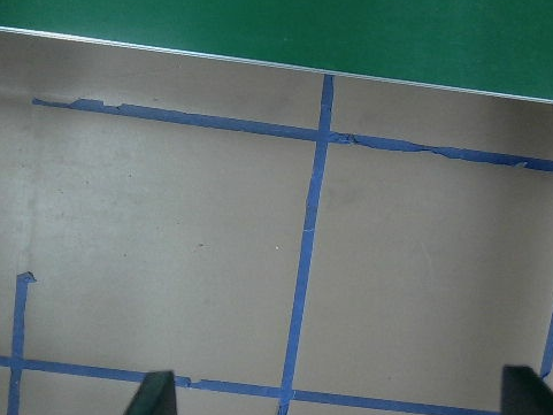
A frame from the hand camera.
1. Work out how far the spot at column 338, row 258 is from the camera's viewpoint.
19.0 inches
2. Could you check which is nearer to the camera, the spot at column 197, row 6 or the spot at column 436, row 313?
The spot at column 197, row 6
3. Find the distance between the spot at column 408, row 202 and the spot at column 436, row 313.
4.2 inches
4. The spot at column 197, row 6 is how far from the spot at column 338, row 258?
9.7 inches
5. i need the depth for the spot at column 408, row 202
18.7 inches
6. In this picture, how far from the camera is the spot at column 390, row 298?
19.3 inches
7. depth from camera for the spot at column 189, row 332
19.6 inches
